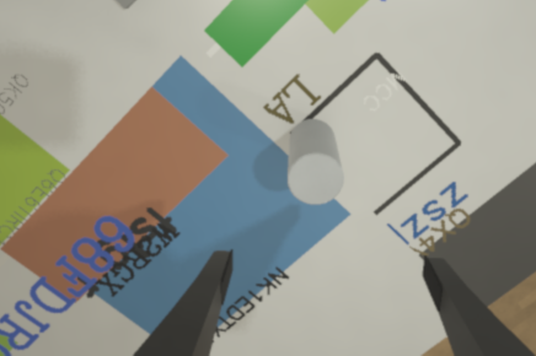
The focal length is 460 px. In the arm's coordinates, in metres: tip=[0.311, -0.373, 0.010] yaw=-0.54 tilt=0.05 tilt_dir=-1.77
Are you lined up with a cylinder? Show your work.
Cylinder: at (314, 162)
Where the gripper would land: (319, 175)
Gap right in the image ≈ -0.003 m
Gap up in the image ≈ 0.007 m
Image right, in the arm's axes = (cos(yaw), sin(yaw)) = (cos(-0.54), sin(-0.54)) = (0.858, -0.514)
Image up, in the arm's axes = (-sin(yaw), cos(yaw)) = (0.514, 0.858)
Move = gap right * image right + gap up * image up = -0.003 * (0.858, -0.514) + 0.007 * (0.514, 0.858) = (0.001, 0.008) m
Target = tip + move = (0.311, -0.373) + (0.001, 0.008) = (0.312, -0.365) m
Length of the move = sqrt(0.001^2 + 0.008^2) = 0.008 m
Lined up (within 0.02 m)? 0.008 < 0.02, so yes
